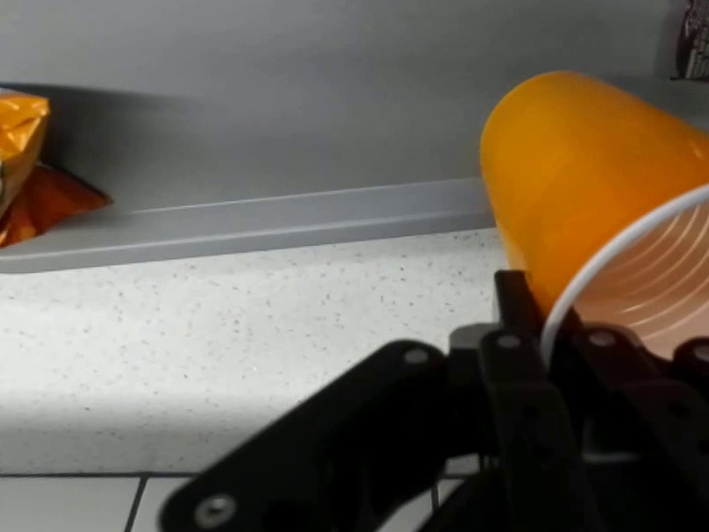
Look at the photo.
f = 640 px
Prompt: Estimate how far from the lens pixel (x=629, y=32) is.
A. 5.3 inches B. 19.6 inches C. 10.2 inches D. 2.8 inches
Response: C

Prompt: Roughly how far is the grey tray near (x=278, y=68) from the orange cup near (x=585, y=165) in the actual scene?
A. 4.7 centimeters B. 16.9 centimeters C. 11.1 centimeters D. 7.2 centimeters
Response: B

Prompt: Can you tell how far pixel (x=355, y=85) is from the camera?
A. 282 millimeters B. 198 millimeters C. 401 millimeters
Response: A

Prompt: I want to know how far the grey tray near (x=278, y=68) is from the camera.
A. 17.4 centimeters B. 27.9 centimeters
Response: B

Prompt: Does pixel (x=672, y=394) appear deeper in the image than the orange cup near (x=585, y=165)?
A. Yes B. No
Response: B

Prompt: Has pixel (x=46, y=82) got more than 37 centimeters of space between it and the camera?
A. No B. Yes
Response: A

